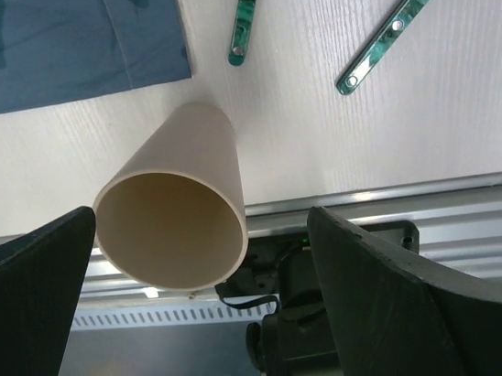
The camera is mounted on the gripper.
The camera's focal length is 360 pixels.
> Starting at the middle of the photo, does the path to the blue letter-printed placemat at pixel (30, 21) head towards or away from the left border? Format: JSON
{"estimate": "towards"}
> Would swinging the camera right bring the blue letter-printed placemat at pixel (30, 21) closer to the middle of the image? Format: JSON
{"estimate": "no"}
